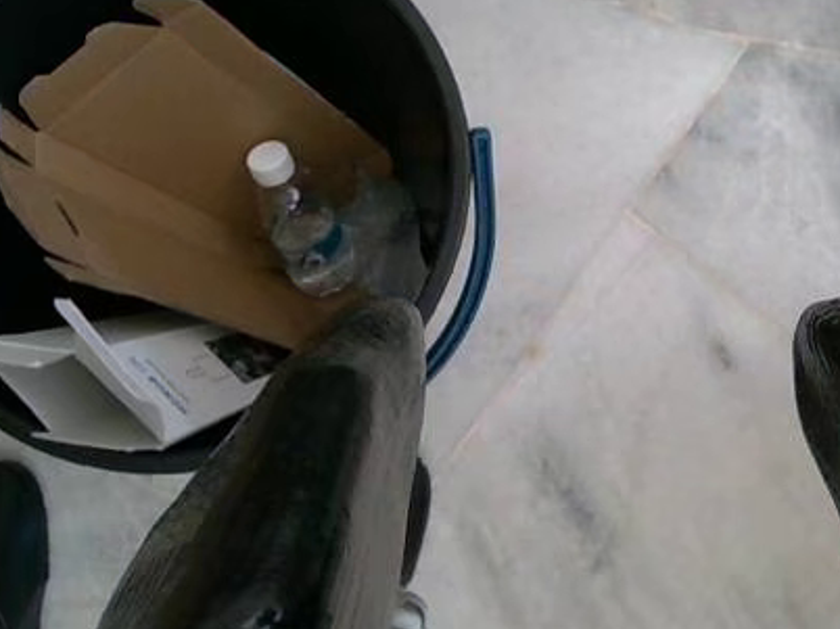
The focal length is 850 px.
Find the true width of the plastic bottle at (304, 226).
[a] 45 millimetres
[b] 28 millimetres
a

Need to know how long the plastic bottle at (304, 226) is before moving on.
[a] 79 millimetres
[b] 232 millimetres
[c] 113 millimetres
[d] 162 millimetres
c

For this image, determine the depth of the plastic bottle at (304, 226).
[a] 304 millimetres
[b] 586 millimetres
b

